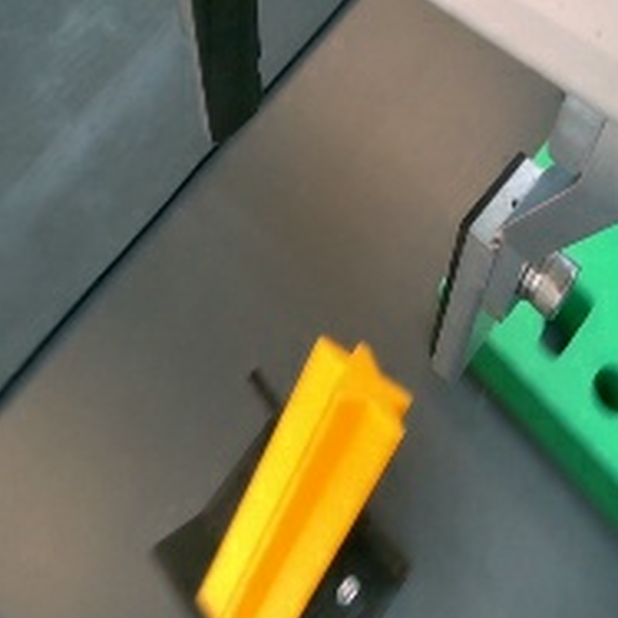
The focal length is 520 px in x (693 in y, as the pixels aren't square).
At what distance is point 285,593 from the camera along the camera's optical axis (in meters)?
0.271

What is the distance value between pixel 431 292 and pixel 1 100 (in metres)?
0.337

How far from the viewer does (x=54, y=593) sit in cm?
35.7

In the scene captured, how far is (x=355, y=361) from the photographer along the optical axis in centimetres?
25.5

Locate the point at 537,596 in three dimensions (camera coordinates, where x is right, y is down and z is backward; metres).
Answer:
(0.139, 0.132, -0.312)

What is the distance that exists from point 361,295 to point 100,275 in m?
0.214

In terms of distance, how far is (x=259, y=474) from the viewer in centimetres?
27.8

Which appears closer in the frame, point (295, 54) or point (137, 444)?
point (137, 444)

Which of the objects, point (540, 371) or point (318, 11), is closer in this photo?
point (540, 371)

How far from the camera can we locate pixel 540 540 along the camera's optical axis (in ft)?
1.051

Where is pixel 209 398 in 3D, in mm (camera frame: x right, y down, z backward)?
(-73, 50, -382)

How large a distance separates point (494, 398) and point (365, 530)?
124mm

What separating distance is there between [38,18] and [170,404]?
0.784ft

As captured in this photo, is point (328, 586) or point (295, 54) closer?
point (328, 586)

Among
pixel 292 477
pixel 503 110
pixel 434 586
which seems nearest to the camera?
pixel 292 477

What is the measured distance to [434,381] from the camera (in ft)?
1.182

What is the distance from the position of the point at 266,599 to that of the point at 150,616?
4.39 inches

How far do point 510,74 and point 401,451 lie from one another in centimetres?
25.2

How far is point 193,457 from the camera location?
371 mm

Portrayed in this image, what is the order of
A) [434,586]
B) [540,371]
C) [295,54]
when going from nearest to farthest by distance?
[540,371], [434,586], [295,54]

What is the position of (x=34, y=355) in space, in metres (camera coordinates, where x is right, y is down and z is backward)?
(-0.222, 0.028, -0.415)

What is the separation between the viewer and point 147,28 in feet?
1.349

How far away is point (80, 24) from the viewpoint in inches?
15.52
